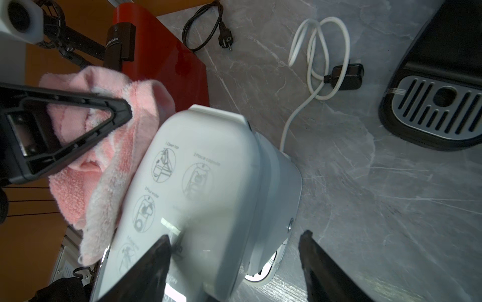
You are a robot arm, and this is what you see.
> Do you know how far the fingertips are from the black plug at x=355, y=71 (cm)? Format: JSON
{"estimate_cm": 30.7}
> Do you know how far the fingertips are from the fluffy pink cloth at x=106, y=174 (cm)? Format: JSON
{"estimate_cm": 10.8}
